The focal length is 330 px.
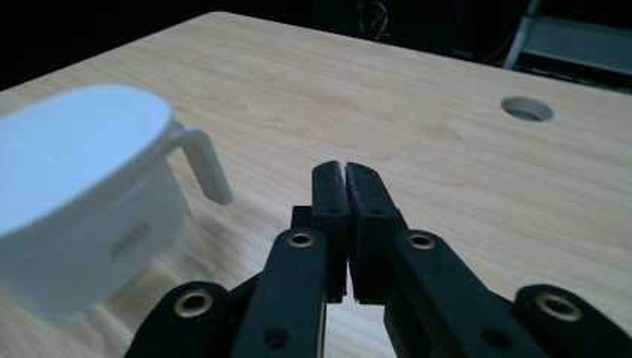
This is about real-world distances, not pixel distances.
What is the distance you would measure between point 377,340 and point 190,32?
541 millimetres

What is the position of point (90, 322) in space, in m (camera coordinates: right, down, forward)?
(-0.134, 0.086, 0.192)

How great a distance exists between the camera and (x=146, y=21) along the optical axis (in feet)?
2.495

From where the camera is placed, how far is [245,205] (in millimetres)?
256

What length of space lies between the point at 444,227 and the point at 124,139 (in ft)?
0.677

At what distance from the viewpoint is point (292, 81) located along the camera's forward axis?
40.1cm

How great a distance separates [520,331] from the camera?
48mm

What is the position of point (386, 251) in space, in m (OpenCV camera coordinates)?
(0.017, 0.017, 0.076)

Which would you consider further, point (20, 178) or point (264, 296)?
point (20, 178)

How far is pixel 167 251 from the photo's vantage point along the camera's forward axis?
0.745 feet

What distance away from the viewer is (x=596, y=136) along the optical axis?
12.07 inches

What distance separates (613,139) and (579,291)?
0.190 metres

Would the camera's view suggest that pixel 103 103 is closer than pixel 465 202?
Yes

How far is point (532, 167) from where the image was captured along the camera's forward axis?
0.908 ft

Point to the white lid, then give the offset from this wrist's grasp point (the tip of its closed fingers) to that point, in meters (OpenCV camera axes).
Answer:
(78, 152), offset (-0.100, -0.016, 0.011)

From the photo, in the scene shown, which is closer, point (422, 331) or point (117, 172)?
point (422, 331)

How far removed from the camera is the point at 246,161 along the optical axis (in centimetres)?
29.4

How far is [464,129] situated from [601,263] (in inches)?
6.16
